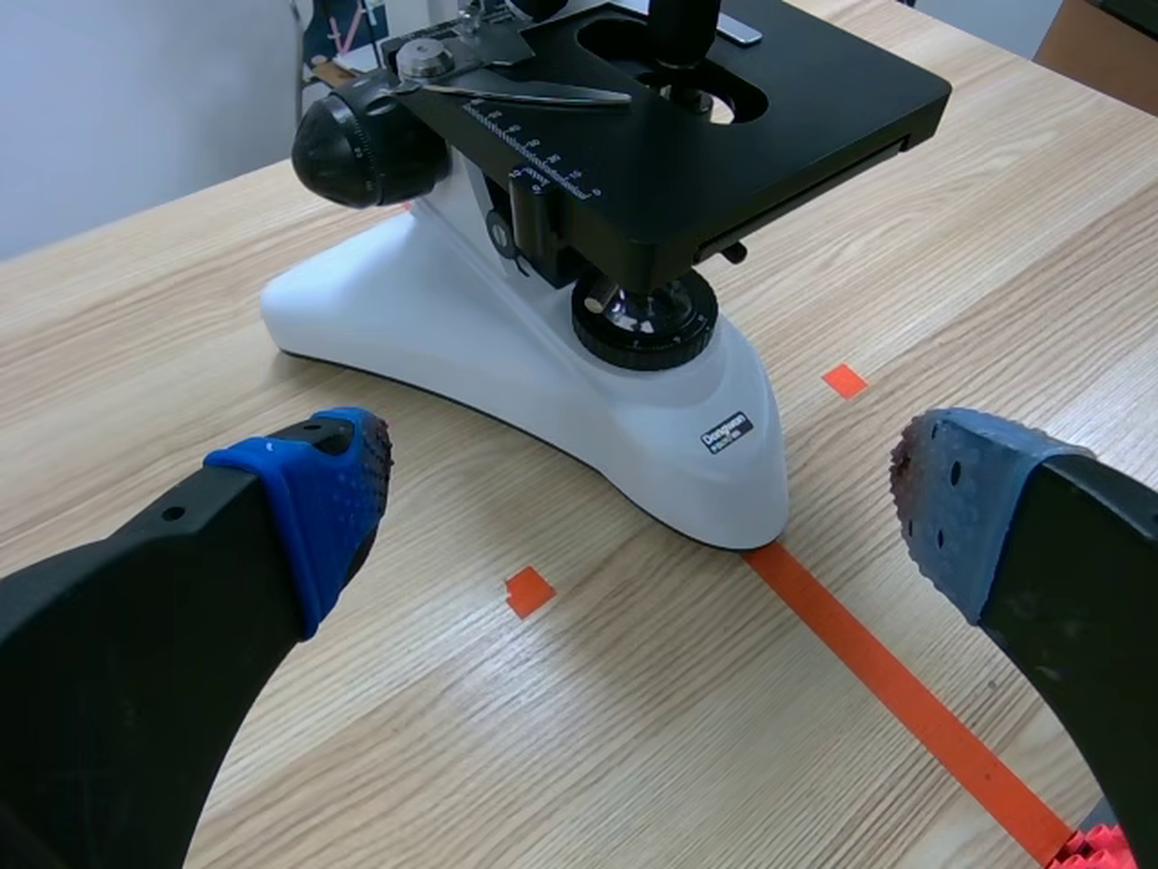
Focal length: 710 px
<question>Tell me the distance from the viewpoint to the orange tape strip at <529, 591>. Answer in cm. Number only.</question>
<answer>32.6</answer>
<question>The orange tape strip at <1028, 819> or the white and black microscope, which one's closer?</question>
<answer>white and black microscope</answer>
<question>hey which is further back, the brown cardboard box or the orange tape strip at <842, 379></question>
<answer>brown cardboard box</answer>
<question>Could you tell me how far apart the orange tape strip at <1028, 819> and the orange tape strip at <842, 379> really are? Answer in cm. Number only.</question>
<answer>22.6</answer>
